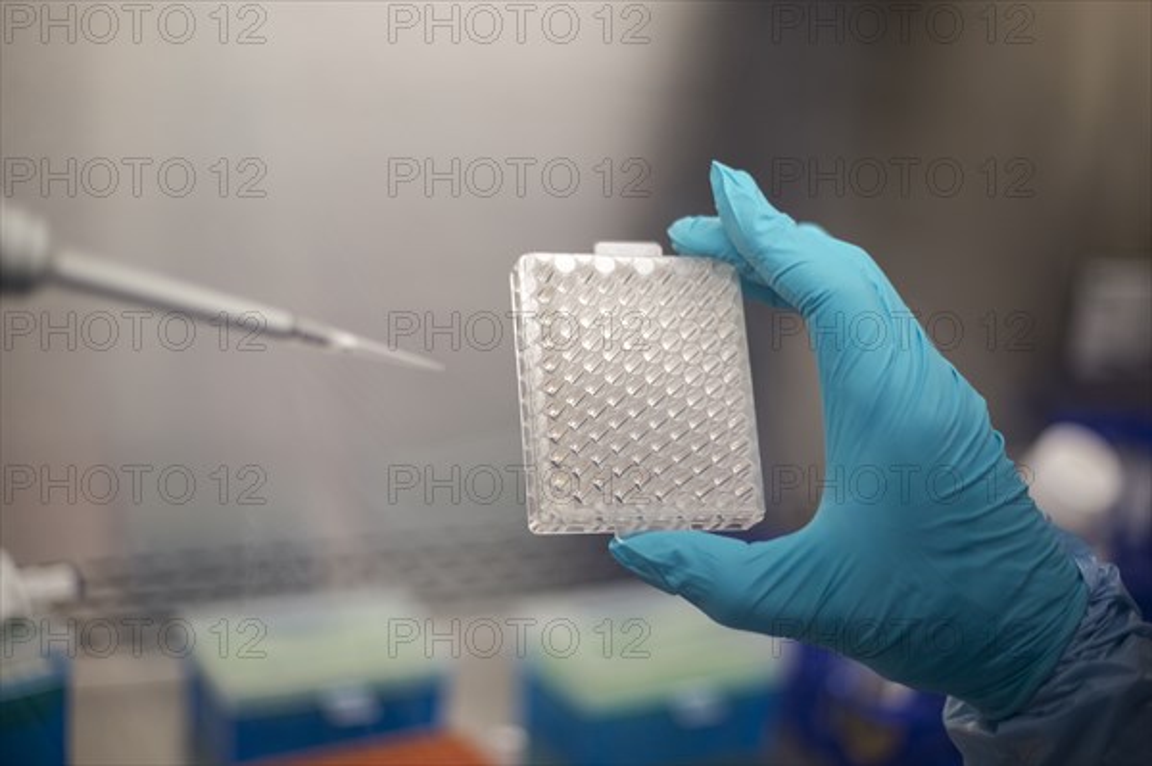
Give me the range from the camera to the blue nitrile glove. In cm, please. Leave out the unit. 49.4
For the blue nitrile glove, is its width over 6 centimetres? Yes.
